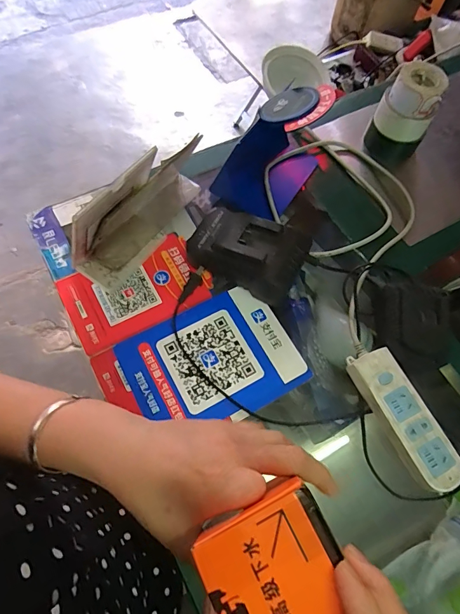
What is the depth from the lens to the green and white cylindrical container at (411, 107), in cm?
60.7
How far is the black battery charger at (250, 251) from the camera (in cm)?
51.4
